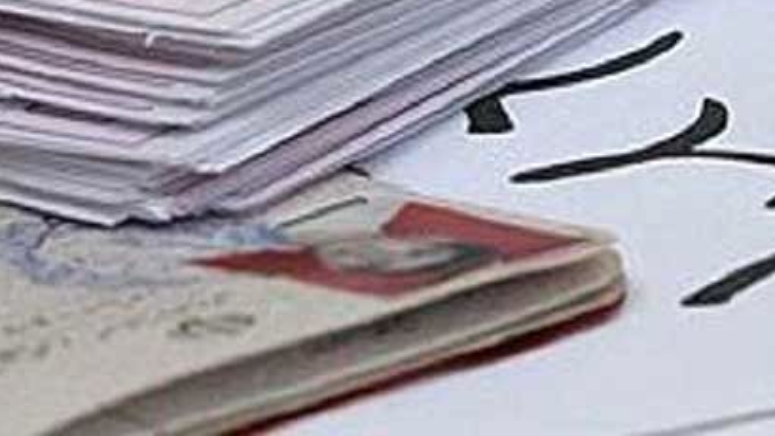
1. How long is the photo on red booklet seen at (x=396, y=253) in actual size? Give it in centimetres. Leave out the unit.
3.8
